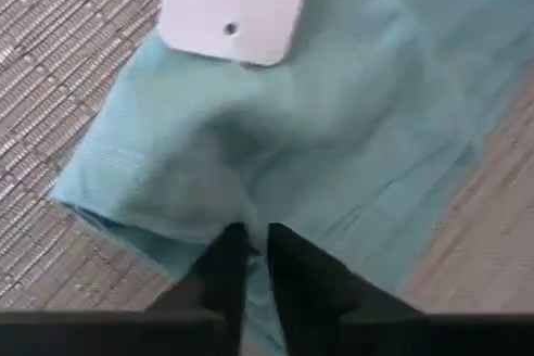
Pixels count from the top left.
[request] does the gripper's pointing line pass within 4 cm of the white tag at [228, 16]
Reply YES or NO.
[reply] NO
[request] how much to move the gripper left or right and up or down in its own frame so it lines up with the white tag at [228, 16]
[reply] left 0.9 cm; up 6.4 cm
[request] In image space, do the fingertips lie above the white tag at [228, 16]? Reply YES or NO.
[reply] NO
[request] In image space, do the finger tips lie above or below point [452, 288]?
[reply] above
